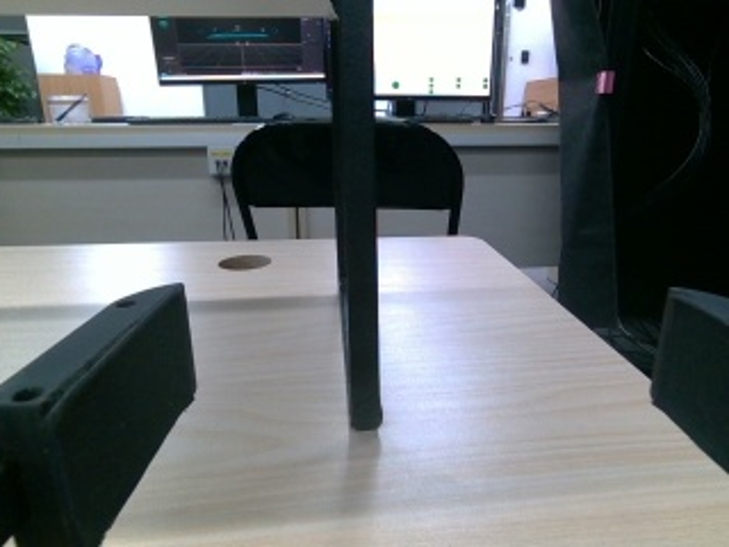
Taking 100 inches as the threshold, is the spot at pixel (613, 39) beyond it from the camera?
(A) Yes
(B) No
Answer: B
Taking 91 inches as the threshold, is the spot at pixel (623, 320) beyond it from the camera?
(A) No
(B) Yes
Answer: A
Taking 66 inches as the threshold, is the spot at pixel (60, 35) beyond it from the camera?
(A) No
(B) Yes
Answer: B
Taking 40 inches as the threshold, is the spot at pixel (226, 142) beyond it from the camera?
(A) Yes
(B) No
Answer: A
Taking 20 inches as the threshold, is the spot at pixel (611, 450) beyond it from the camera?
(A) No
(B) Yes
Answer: A
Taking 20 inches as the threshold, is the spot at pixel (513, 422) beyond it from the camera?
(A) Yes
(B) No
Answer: B
